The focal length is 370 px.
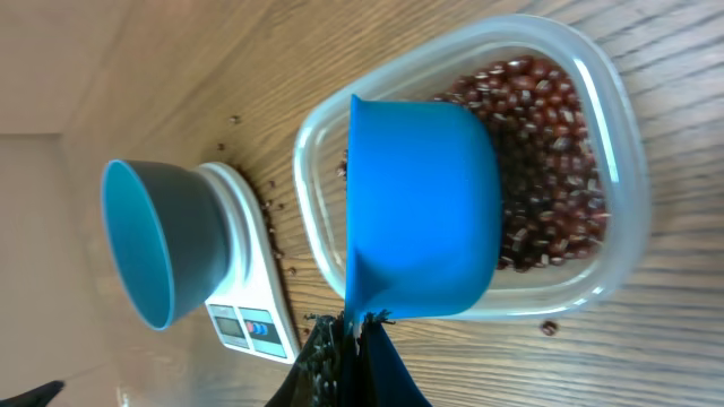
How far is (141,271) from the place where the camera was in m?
0.41

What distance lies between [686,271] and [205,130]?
17.10 inches

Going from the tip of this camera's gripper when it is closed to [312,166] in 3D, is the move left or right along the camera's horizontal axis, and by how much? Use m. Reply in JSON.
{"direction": "left", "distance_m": 0.026}

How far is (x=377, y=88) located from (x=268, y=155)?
0.20m

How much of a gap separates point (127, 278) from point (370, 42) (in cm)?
35.8

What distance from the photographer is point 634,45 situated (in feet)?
0.53

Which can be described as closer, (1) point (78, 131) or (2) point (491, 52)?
(2) point (491, 52)

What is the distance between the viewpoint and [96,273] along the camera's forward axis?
92.8cm

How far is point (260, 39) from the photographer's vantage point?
330 millimetres

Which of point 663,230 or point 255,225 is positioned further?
point 255,225

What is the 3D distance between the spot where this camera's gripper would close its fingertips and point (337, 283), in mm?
116

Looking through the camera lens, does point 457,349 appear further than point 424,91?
Yes

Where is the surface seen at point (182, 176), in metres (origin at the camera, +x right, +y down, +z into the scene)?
(-0.162, -0.023, 0.336)

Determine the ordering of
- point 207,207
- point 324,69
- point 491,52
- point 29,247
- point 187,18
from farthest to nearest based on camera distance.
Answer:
point 29,247 → point 187,18 → point 207,207 → point 324,69 → point 491,52

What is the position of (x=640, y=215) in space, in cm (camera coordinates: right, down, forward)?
(8.8, 0.4, 11.3)

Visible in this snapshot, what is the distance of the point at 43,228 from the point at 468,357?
1104 mm

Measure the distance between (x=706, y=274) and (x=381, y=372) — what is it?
175mm

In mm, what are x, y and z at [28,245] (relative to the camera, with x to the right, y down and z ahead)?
(-812, 109, 895)

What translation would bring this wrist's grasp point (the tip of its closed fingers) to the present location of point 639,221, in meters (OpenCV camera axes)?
(0.088, -0.029, 0.018)

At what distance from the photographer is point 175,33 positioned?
1.422 feet

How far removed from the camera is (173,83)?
0.46 m

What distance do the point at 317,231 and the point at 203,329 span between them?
42.0 cm

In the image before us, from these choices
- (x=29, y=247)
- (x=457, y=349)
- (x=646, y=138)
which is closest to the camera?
(x=646, y=138)

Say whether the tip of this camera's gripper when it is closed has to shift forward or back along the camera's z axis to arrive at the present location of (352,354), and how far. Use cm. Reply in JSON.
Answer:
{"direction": "back", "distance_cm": 2.0}

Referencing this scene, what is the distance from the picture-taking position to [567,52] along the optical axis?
115 mm

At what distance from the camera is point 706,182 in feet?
0.50

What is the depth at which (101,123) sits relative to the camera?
693 millimetres
